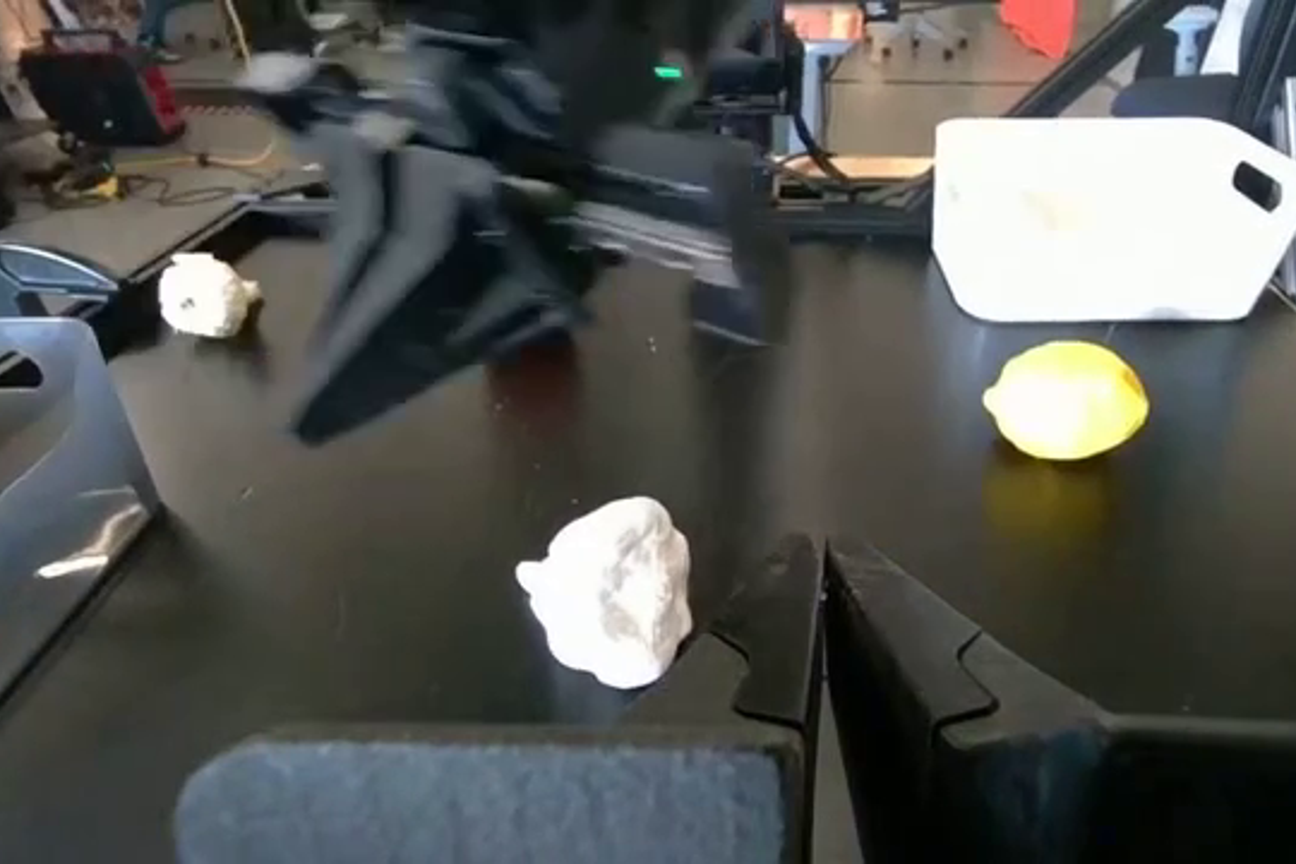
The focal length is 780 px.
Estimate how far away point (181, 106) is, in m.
3.635
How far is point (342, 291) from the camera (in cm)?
19.1
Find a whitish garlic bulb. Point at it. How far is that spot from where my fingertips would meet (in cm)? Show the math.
Where the fingertips would meet: pixel (828, 574), depth ≈ 11.0 cm
Whitish garlic bulb: pixel (613, 589), depth ≈ 24.0 cm
Ahead = object depth - fingertip depth = 24.0 - 11.0 = 13.0 cm
Right of the fingertips ≈ -5.4 cm
Down from the fingertips ≈ 2.7 cm
Total distance = √(ahead² + right² + down²) = √(13.0² + (-5.4)² + 2.7²) = 14.3 cm
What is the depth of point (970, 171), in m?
0.505
